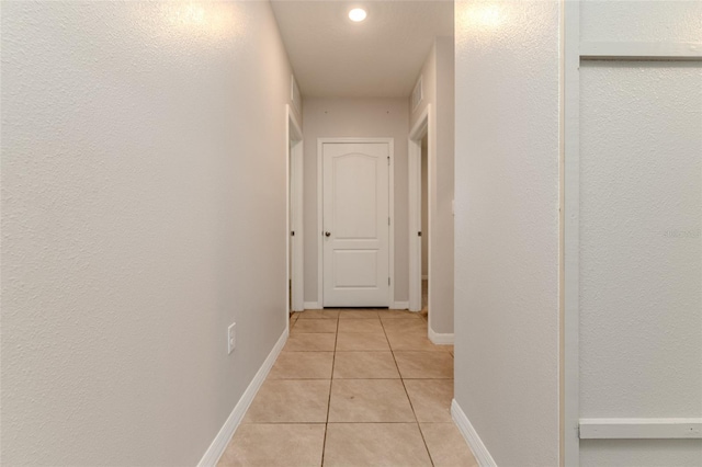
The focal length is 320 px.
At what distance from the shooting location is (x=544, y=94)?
0.85 m

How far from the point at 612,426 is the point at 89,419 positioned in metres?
1.22

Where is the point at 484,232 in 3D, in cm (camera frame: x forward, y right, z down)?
(125, 51, 0)

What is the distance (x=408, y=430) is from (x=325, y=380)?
0.64m

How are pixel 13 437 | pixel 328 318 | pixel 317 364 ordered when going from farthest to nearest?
1. pixel 328 318
2. pixel 317 364
3. pixel 13 437

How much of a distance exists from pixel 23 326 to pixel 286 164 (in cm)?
229

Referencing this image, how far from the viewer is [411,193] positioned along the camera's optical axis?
142 inches

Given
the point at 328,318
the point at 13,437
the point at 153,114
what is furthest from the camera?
the point at 328,318

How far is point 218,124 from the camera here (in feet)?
4.36

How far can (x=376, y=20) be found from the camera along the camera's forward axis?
2.37 meters

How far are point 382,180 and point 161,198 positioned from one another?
9.93ft

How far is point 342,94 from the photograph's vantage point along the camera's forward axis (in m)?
3.65

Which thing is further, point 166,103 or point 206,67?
point 206,67

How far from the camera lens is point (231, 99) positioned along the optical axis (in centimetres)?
148

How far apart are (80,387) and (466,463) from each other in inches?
51.7

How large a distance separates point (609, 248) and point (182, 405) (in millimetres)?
1304

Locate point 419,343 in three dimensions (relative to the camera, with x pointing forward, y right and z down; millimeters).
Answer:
(2631, 559, 899)

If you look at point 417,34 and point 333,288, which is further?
point 333,288

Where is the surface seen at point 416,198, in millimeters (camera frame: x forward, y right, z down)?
(3561, 720, -381)

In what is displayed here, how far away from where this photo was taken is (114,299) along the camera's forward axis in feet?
2.45

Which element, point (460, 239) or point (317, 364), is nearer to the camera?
point (460, 239)

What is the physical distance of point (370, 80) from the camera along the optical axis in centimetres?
330

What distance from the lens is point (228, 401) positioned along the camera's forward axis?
4.63 ft
